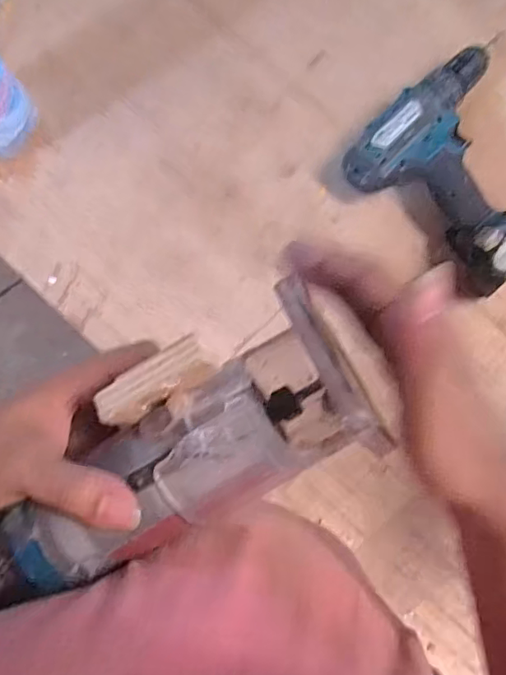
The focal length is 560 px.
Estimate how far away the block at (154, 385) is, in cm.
27.9
